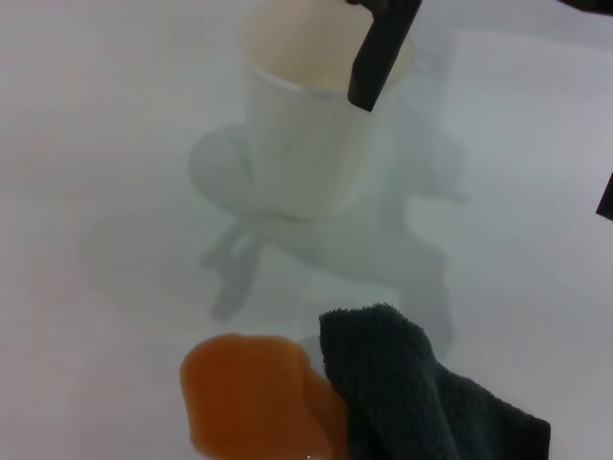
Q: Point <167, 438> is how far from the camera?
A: 207mm
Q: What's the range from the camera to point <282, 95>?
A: 219mm
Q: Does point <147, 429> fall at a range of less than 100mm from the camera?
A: no
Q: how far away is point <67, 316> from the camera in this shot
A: 233mm
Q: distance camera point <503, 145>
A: 335mm
